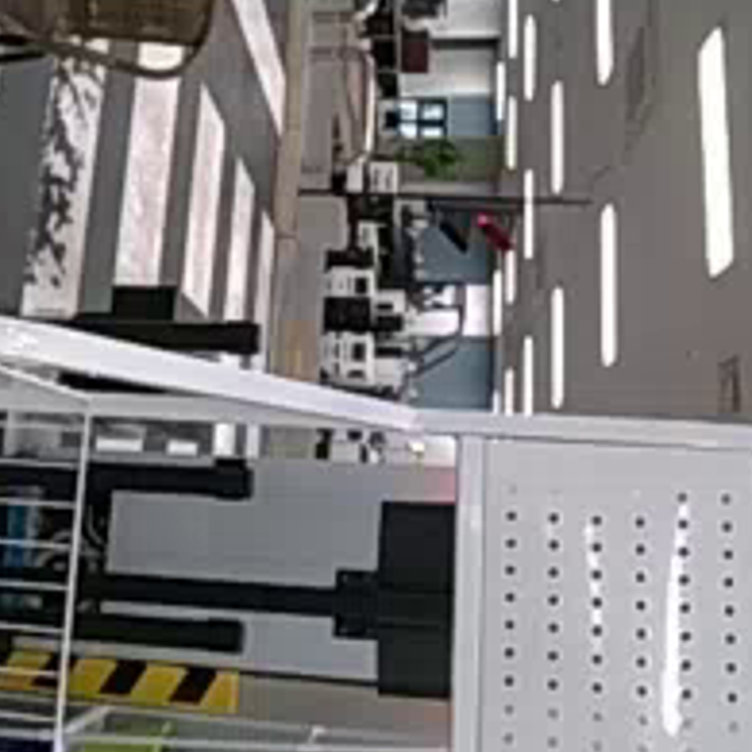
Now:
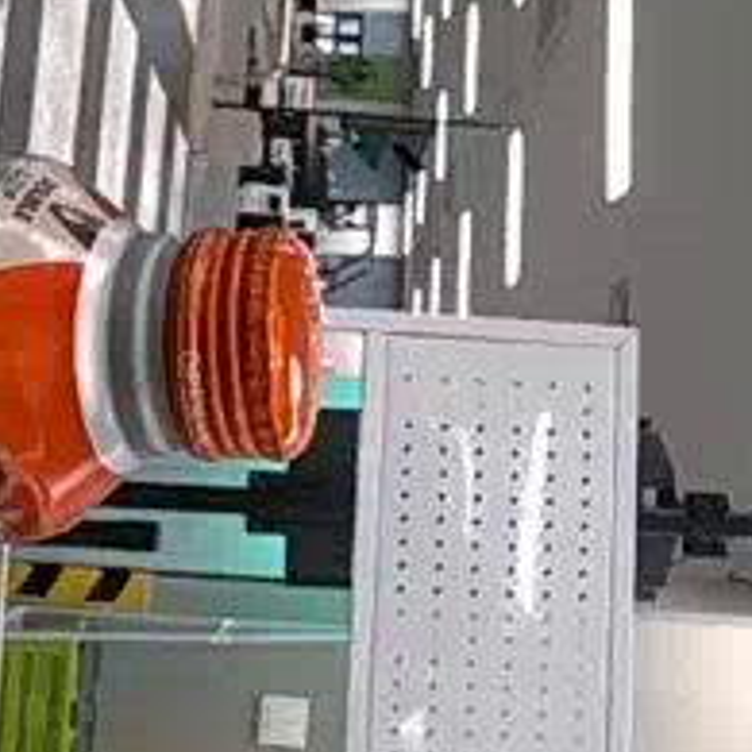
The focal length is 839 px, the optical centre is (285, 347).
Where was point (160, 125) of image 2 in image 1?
[247, 213]
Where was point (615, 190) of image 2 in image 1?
[717, 265]
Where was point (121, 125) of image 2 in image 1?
[209, 214]
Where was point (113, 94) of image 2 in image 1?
[201, 185]
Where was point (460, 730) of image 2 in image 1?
out of view
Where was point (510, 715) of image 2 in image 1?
out of view
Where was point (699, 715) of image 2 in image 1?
out of view
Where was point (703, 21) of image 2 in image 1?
out of view
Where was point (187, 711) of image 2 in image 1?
out of view
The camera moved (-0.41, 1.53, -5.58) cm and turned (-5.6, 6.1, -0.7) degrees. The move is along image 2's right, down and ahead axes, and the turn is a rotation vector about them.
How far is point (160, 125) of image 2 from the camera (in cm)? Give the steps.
In image 1: (247, 213)
Lens distortion: small
Without the rotation = (247, 213) rotated by (5.6, -6.1, 0.7) degrees = (157, 124)
Disparity in x = 157 - 160 = -3 px, too small to triangulate
Depth by eye ~ 555.5 cm
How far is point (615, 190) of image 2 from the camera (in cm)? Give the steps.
In image 1: (717, 265)
Lens distortion: small
Without the rotation = (717, 265) rotated by (5.6, -6.1, 0.7) degrees = (616, 192)
Disparity in y = 192 - 190 = 2 px, too small to triangulate
Depth by eye ~ 427.0 cm
